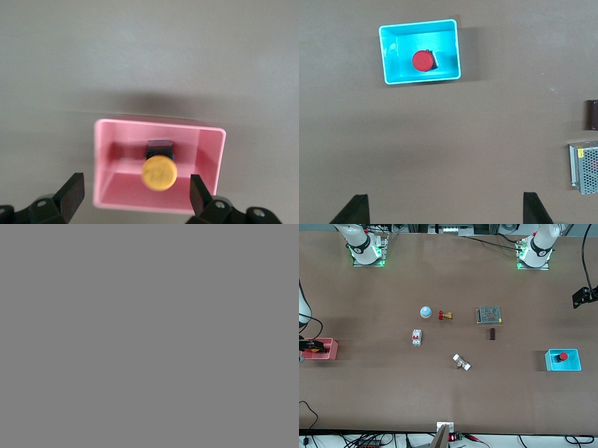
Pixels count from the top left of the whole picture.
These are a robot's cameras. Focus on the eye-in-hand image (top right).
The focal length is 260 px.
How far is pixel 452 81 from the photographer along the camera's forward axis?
553 millimetres

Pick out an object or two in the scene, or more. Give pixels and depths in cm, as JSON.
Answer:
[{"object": "cyan box", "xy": [391, 57], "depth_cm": 52.5}]

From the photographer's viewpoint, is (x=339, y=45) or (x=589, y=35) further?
(x=339, y=45)

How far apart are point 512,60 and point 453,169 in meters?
0.270

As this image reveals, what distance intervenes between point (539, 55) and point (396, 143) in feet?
1.186

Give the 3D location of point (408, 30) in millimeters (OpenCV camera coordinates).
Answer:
(-78, -160, 511)

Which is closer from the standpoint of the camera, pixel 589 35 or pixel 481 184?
pixel 589 35

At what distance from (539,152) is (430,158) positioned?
0.238 metres

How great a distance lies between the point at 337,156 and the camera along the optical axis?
0.612 meters

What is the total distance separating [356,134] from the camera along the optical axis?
1.959 feet

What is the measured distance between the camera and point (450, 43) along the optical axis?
539mm

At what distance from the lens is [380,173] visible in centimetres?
60.8

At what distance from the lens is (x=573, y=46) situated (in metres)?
0.513

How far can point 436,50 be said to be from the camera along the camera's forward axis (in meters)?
0.546

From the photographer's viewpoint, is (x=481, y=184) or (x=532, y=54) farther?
(x=481, y=184)

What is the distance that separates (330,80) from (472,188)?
1.294ft

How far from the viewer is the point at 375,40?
0.555 metres

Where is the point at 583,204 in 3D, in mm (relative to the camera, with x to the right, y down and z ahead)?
(301, 205, 569)
